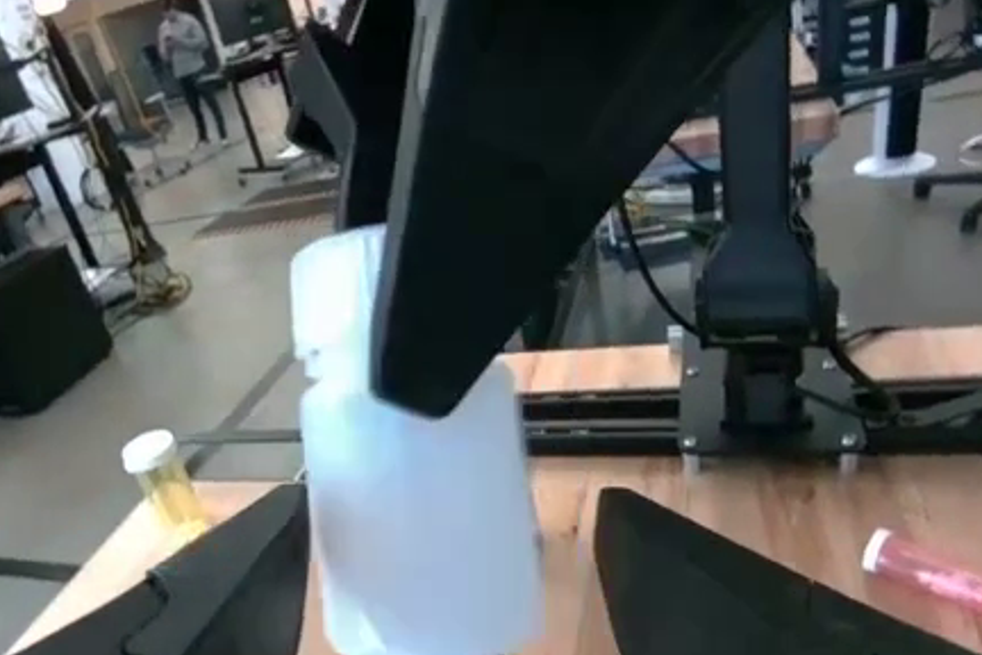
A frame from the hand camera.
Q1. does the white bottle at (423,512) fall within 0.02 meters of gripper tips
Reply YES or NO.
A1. YES

